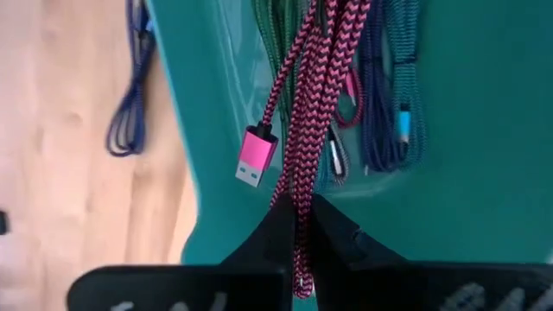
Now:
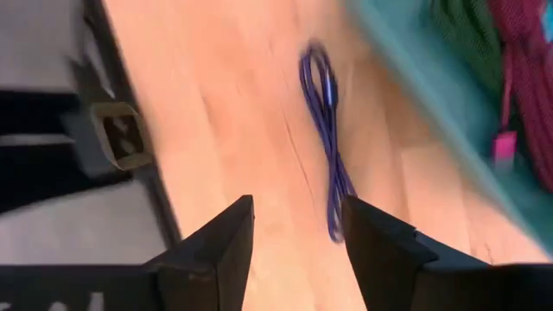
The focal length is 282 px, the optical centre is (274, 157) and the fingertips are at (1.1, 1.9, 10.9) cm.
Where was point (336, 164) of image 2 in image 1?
[134, 81]
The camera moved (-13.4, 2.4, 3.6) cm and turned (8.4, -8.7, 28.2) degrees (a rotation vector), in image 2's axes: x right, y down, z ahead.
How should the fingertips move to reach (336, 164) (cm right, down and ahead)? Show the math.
In image 1: (134, 81)
Lens distortion: small
Corrected for the turn = (134, 81) rotated by (-8.4, 8.7, -28.2) degrees = (176, 185)
Shift in x = 176 - 336 = -160 px
Pixels from centre = 176 - 274 = -98 px
Depth = (focal length · move right - pixels from centre · move ahead) / shift = (282 · (-13.4) - (-98) · 3.6) / (-160) = (-3778.8 - (-352.8)) / (-160) = -3426 / (-160) = 21.4 cm
Right of the camera = (x - centre x) · depth / focal length = (336 - 274) · 21.4 / 282 = 4.7 cm
Down from the camera = (y - centre y) · depth / focal length = (164 - 157) · 21.4 / 282 = 0.5 cm
From the fingertips = (right, down, depth) - fingertips = (4.7, 0.5, 21.4) - (1.1, 1.9, 10.9) = (3.6, -1.4, 10.5) cm
Between the fingers? no
